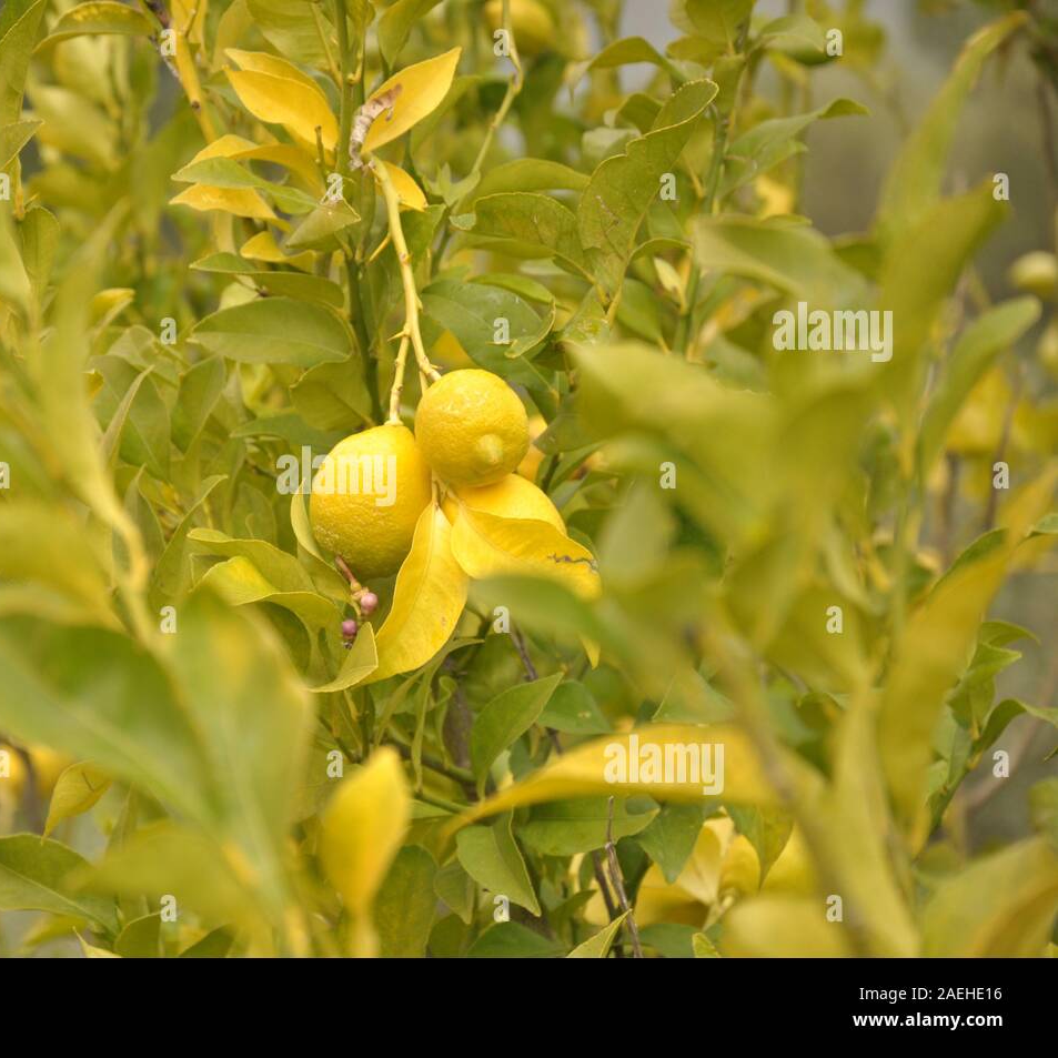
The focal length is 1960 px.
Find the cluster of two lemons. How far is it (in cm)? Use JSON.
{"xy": [437, 446], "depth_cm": 78.9}
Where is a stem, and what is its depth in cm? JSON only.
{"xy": [406, 286], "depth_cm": 82.3}
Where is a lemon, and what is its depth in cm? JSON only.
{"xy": [371, 499], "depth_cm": 80.6}
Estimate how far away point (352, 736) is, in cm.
83.3
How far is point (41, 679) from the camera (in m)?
0.58
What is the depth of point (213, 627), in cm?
58.7
